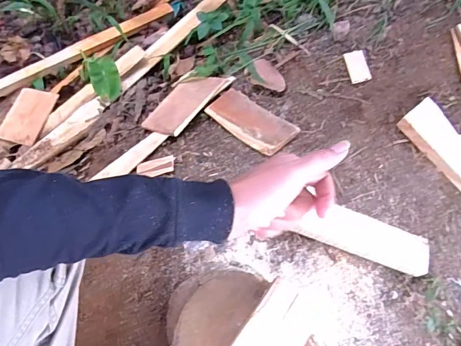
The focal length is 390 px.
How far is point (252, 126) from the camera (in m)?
0.763
